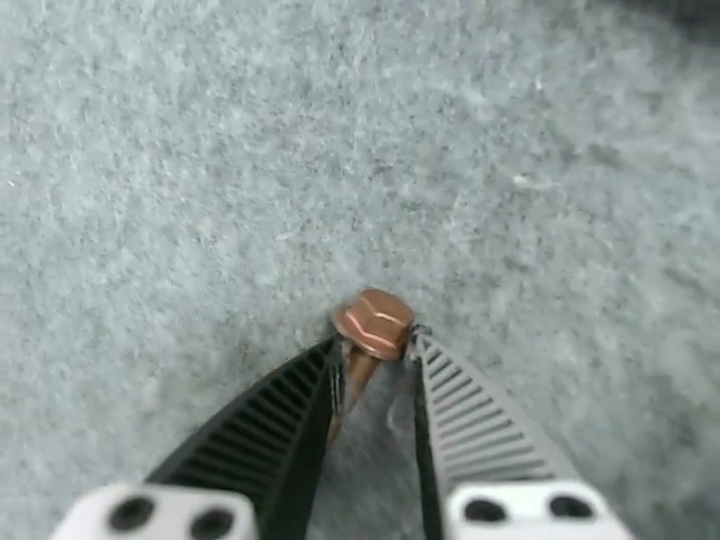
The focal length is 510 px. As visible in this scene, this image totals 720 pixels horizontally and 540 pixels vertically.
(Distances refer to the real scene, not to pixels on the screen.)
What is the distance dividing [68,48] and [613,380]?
18.0 cm

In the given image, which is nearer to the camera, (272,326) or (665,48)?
(665,48)

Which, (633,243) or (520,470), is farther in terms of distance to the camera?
(633,243)

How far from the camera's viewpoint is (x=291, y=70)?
132 mm

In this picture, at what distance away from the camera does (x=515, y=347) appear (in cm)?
11.8

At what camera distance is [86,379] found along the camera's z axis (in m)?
0.173

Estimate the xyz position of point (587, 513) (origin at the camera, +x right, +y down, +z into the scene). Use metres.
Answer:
(0.032, 0.034, 0.071)

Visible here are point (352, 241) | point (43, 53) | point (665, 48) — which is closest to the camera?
point (665, 48)

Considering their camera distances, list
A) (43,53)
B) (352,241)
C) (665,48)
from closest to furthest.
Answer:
1. (665,48)
2. (352,241)
3. (43,53)

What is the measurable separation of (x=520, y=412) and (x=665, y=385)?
38mm

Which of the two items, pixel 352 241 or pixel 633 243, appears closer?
pixel 633 243

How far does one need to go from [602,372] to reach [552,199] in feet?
0.129

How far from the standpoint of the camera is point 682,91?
0.330 ft

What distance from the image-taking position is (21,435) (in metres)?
0.189

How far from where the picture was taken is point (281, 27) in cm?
13.2

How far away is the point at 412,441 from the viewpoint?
0.427 ft

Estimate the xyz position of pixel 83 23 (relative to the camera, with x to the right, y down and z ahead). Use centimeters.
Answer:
(-8.5, -7.6, 15.6)

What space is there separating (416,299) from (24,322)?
145 millimetres

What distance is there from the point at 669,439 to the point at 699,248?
0.134 feet

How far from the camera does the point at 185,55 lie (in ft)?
0.471

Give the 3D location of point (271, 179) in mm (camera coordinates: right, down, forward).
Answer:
(-24, -25, 138)

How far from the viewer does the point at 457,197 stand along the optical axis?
0.119 m

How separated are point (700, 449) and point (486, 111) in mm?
85
